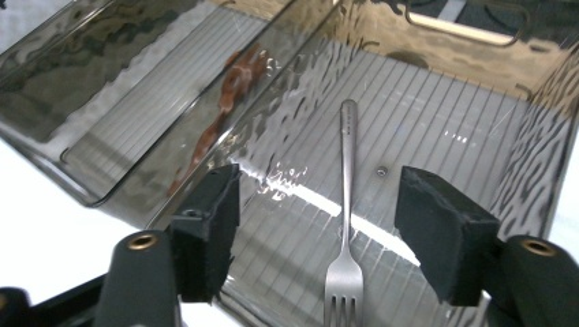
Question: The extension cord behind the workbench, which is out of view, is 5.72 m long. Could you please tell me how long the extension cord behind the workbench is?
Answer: The extension cord is 5.72 m long.

Question: If you stretched a string from the point at (243, 34) straight to the point at (314, 55), how long would it be, in mm?
Answer: Around 139 mm, point to point.

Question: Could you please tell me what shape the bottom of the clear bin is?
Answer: Roughly rectangular

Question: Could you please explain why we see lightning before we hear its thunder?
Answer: Light travels much faster through air than sound does, so the flash reaches us first.

Question: Estimate the distance from the camera to the point at (217, 70). I need it in mm.
Answer: About 301 mm from the camera.

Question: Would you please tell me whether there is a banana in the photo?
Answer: No, there isn't

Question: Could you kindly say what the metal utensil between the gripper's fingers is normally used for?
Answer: It is normally used for picking up food and eating it.

